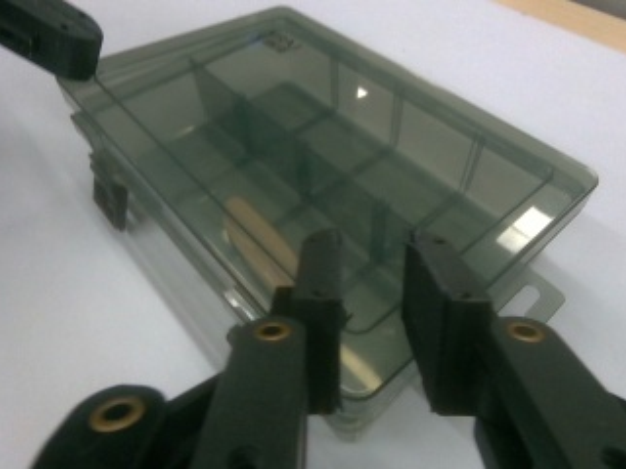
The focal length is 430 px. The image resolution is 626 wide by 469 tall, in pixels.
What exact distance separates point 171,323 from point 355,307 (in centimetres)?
7.7

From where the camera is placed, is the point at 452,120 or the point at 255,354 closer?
the point at 255,354

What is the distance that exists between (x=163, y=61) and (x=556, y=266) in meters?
0.218

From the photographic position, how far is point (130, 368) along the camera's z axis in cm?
17.0

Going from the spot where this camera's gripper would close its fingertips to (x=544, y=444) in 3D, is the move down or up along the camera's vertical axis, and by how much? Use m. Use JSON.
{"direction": "down", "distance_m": 0.019}

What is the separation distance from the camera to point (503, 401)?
6.3 centimetres

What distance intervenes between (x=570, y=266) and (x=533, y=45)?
0.191 metres

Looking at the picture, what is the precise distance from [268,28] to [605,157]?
0.205 meters

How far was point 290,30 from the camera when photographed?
25.2cm

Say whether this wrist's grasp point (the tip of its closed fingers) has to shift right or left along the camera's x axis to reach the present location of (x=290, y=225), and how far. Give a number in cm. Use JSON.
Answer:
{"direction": "left", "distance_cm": 2.5}

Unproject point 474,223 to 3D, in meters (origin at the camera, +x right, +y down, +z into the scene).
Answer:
(0.078, -0.005, 0.201)

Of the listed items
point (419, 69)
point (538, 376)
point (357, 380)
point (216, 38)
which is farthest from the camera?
point (419, 69)

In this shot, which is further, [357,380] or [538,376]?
[357,380]

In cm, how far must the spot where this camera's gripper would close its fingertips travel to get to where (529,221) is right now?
7.9

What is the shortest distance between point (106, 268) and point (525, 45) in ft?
1.006

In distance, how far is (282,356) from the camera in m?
0.065

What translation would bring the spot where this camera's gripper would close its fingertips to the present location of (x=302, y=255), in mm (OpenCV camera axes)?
(-17, -2, -19)

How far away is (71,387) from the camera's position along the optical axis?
167 mm

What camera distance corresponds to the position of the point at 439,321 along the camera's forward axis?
7.7 cm

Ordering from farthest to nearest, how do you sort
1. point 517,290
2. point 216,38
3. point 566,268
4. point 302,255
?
1. point 216,38
2. point 566,268
3. point 517,290
4. point 302,255

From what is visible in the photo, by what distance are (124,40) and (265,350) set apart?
334 millimetres

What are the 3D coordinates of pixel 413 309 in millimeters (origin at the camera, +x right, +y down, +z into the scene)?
(22, 17, 93)

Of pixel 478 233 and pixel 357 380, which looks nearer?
pixel 357 380

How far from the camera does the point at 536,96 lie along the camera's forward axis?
262mm

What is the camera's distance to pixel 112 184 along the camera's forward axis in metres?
0.193

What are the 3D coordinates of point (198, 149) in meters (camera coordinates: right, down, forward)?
(-0.064, -0.048, 0.244)

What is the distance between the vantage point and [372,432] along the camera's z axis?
15.0 cm
